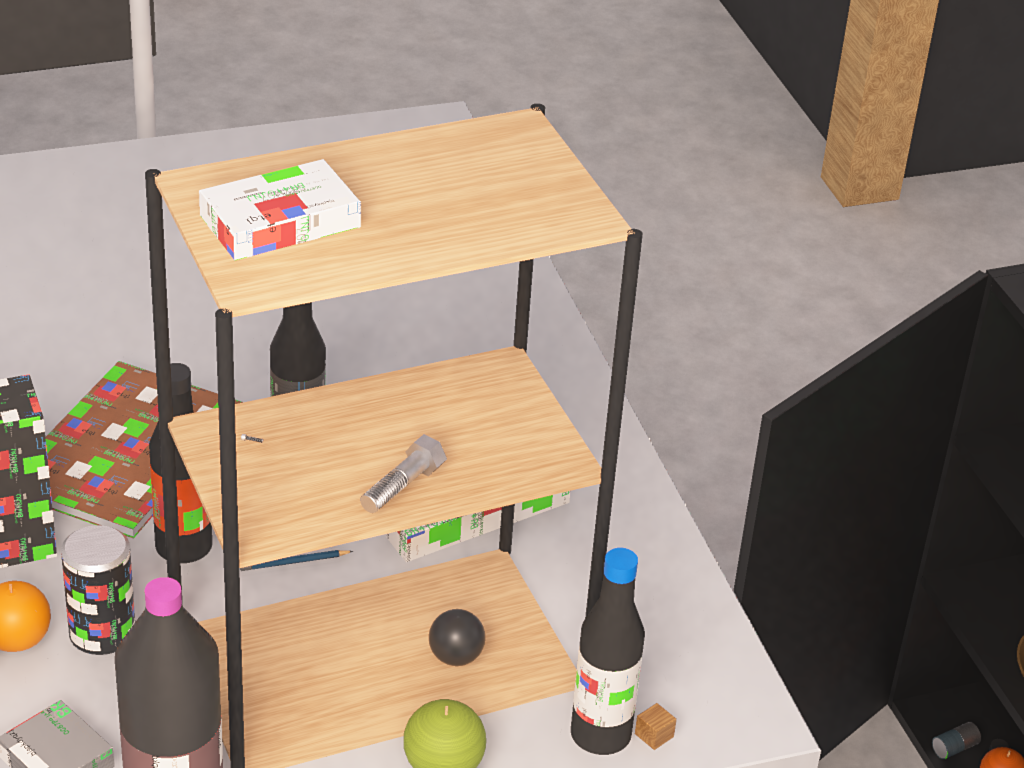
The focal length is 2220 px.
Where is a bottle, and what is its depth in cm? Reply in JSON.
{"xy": [168, 686], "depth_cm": 185.6}
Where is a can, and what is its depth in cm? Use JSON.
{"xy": [98, 588], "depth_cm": 214.3}
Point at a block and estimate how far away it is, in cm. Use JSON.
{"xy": [655, 726], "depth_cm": 213.7}
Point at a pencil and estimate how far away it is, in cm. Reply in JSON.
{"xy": [298, 559], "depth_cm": 232.0}
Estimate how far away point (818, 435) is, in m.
2.59
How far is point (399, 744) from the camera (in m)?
2.14
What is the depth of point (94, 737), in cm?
208.4
